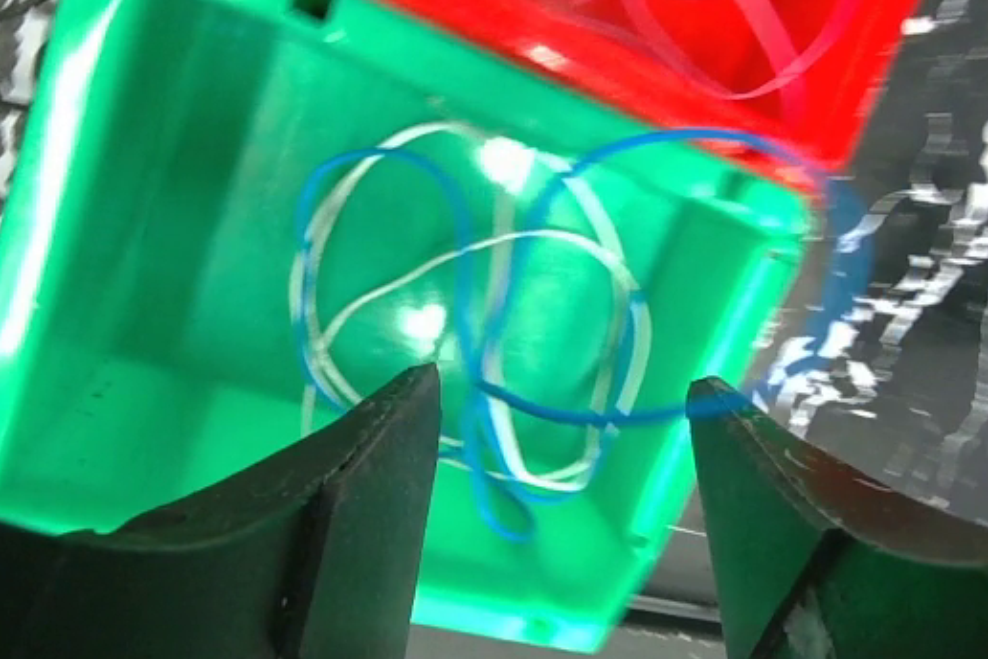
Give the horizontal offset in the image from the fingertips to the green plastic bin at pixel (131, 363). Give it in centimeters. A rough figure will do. 12 centimetres left
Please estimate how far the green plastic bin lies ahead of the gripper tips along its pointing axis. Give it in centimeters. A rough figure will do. 3 centimetres
